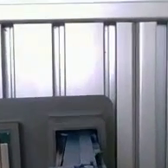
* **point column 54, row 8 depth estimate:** 264 millimetres
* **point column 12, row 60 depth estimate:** 265 millimetres
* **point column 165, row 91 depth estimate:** 271 millimetres
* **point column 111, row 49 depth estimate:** 269 millimetres
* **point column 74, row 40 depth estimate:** 267 millimetres
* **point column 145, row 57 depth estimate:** 269 millimetres
